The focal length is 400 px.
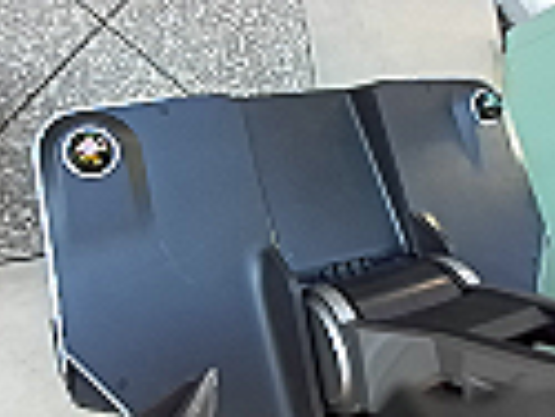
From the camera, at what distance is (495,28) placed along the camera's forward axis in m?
1.075

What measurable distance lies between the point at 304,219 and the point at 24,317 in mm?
480

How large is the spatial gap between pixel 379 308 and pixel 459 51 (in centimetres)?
87.4

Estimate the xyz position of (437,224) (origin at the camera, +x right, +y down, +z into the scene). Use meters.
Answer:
(0.211, 0.021, 0.537)

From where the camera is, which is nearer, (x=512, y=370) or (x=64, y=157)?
(x=512, y=370)

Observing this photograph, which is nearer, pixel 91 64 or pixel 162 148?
pixel 162 148

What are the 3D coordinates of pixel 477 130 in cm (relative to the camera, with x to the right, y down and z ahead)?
(29.8, -11.6, 60.7)

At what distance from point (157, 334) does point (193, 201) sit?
144 millimetres

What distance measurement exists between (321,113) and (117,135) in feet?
0.982

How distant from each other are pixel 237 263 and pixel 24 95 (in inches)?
18.91

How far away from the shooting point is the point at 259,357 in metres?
0.429

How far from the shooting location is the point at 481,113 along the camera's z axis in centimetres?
61.0

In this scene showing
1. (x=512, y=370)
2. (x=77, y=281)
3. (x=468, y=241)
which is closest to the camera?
(x=512, y=370)

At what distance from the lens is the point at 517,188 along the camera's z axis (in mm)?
611

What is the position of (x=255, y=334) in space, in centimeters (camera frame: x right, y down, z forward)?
(-2.4, 13.6, 43.2)

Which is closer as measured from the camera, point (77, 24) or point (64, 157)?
point (64, 157)

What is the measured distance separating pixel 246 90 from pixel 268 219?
1.284 feet

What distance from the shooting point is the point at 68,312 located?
38.9 cm

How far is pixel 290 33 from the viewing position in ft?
2.752

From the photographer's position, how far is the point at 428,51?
38.58 inches

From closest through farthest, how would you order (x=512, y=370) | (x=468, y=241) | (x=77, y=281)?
1. (x=512, y=370)
2. (x=77, y=281)
3. (x=468, y=241)

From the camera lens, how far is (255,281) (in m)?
0.444

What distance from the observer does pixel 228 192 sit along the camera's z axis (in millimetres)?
461
